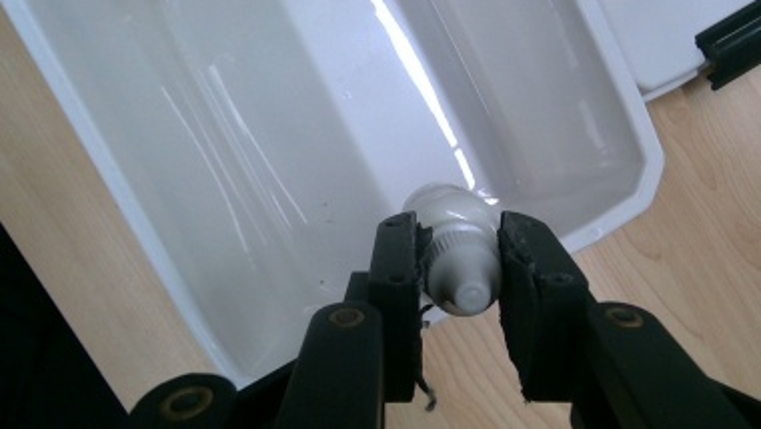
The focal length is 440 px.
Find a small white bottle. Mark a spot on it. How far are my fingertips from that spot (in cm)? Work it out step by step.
Where the fingertips would meet: pixel (458, 251), depth ≈ 11.2 cm
Small white bottle: pixel (461, 253), depth ≈ 9.5 cm
Forward = object depth - fingertip depth = 9.5 - 11.2 = -1.7 cm
Right of the fingertips ≈ -0.1 cm
Down from the fingertips ≈ -0.1 cm
Straight-line distance = sqrt(forward^2 + right^2 + down^2) = sqrt((-1.7)^2 + (-0.1)^2 + (-0.1)^2) = 1.7 cm
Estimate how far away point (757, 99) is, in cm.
29.5
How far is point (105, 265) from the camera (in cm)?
26.9
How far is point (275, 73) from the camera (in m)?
0.270
